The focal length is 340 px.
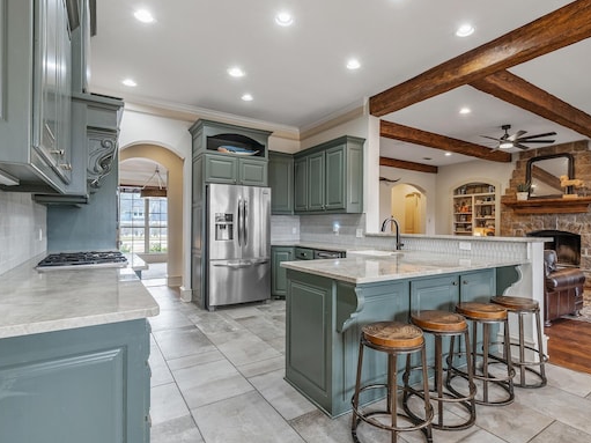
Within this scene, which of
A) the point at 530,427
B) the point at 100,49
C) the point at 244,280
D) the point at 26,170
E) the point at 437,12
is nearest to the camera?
the point at 26,170

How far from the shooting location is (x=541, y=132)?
20.2 ft

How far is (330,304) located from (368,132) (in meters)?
3.29

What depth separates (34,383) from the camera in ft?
3.49

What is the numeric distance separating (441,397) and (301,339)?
982 mm

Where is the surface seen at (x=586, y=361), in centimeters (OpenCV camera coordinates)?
(263, 126, 288)

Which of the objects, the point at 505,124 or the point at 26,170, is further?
the point at 505,124

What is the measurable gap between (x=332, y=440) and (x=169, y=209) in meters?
5.65

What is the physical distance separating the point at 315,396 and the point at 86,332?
5.43 ft

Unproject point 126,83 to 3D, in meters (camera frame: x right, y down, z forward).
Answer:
(-2.14, -1.76, 4.50)

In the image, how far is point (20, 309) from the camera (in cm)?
117

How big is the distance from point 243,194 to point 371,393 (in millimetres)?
3386

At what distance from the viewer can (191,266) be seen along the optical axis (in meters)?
5.44

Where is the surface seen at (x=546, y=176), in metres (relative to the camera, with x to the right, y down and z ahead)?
(5.67, -1.02, 7.25)

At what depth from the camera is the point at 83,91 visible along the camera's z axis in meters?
2.10

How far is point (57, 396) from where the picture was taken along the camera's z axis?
110cm

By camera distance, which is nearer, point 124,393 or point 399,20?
point 124,393

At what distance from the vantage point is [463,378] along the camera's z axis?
2.66 meters

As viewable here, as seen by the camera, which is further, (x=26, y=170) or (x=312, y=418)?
(x=312, y=418)

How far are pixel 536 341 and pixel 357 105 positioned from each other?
3649mm

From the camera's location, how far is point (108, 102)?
202 centimetres

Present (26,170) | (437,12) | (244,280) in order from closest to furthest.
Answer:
1. (26,170)
2. (437,12)
3. (244,280)

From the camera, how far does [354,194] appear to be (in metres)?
4.85
